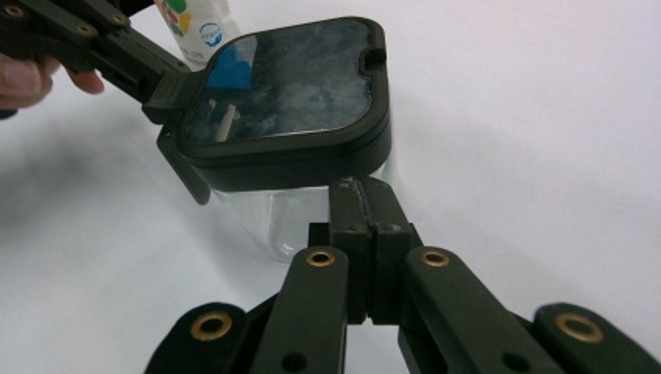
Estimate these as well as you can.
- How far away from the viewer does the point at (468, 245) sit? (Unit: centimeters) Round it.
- ~16 centimeters
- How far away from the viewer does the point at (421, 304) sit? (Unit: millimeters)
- ~62 millimeters
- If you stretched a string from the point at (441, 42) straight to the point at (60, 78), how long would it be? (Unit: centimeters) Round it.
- ~40 centimeters
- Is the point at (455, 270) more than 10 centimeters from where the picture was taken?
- no
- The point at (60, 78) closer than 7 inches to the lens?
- no
